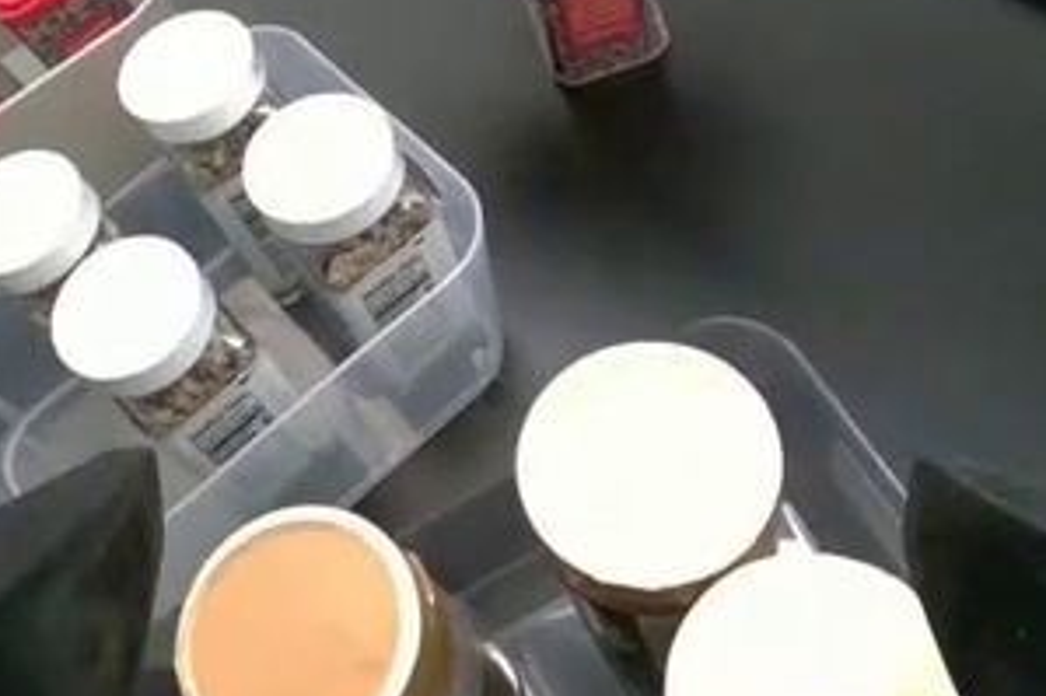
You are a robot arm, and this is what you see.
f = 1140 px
Prompt: With a barrier placed midway between the white-lidded round spice jar at (152, 344) and the lid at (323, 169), which side of it in the image, left or right, would the arm reach to grab the white-lidded round spice jar at (152, 344)?
Response: left

Prompt: To drag the white-lidded round spice jar at (152, 344) toward the middle of the image, which side of it do you hold, right or left?
Response: right

Prompt: If this image were displayed mirrored, would the lid show up on the right or left half?
Response: right

